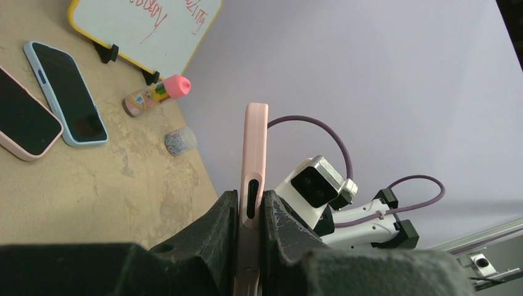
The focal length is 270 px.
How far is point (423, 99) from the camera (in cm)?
74.3
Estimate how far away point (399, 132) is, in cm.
75.9
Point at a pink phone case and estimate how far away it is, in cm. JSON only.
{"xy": [256, 113], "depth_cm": 13.0}
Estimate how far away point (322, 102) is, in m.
0.775
